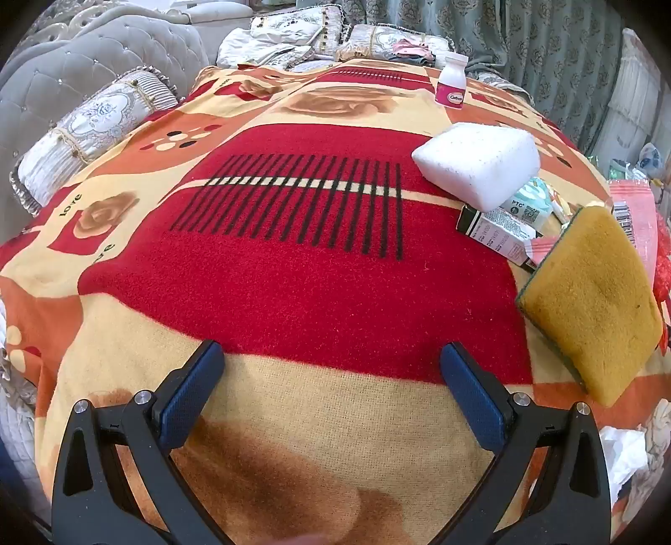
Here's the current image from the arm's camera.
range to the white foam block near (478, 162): 11 cm
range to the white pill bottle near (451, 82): 30 cm
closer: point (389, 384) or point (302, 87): point (389, 384)
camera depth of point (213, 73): 61 cm
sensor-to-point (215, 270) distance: 13 cm
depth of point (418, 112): 29 cm
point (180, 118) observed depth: 44 cm
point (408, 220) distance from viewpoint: 16 cm
